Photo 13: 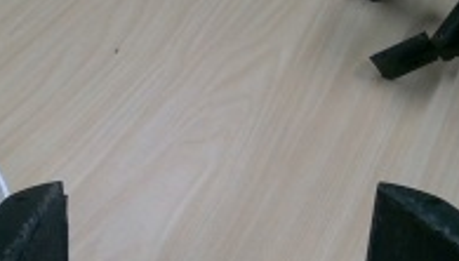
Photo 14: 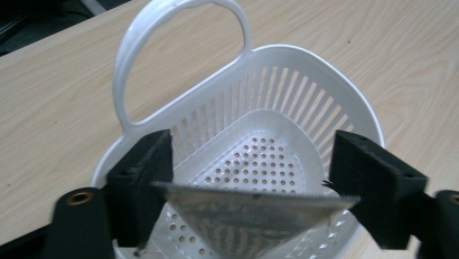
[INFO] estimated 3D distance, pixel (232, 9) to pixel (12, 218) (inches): 9.4
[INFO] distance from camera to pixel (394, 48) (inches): 12.5
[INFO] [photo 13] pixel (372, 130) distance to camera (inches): 14.5
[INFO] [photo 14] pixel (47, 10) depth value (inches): 45.0
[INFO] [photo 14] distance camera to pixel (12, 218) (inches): 7.9
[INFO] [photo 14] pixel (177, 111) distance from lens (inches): 5.8
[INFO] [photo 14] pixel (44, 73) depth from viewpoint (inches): 10.9
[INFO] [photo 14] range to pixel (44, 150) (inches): 9.1
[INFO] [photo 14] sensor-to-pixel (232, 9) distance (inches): 4.8
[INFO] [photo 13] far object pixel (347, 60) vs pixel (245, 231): pixel (347, 60)
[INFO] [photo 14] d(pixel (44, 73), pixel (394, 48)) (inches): 17.2
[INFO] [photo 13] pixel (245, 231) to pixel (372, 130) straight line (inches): 4.9
